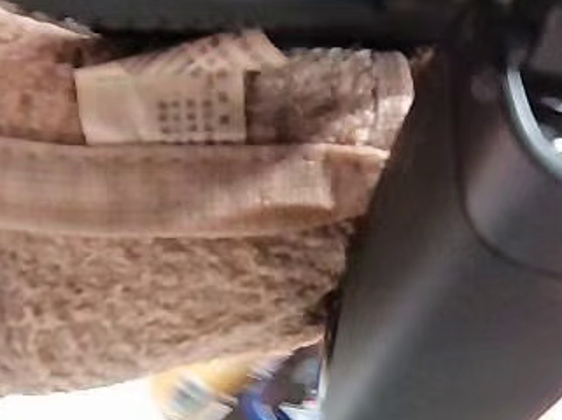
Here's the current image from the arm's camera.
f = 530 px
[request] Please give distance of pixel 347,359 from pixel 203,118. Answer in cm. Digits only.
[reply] 4.5
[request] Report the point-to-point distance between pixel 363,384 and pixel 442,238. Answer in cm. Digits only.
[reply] 3.5
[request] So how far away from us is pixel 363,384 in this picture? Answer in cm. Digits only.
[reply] 8.5
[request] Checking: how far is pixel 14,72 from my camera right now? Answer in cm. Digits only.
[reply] 7.9
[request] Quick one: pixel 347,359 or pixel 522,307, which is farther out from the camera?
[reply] pixel 347,359
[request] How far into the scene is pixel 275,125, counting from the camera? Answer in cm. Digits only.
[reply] 7.9
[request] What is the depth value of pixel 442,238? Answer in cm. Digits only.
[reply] 6.1
